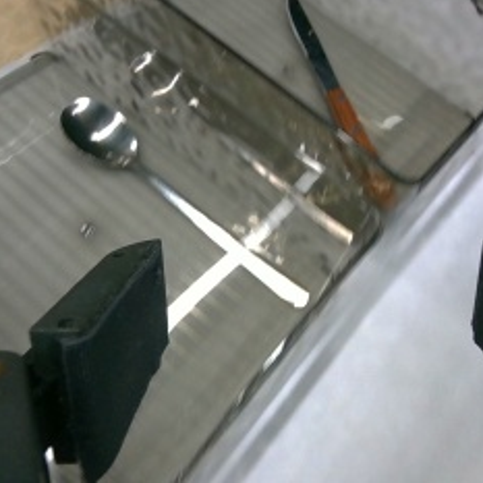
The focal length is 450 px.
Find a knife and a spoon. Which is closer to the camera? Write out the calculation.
Knife: pixel (330, 73), depth ≈ 33.0 cm
Spoon: pixel (106, 141), depth ≈ 27.3 cm
Compare the depths: 27.3 < 33.0
Closer: spoon
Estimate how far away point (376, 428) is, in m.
0.23
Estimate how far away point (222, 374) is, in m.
0.23
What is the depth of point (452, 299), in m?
0.27
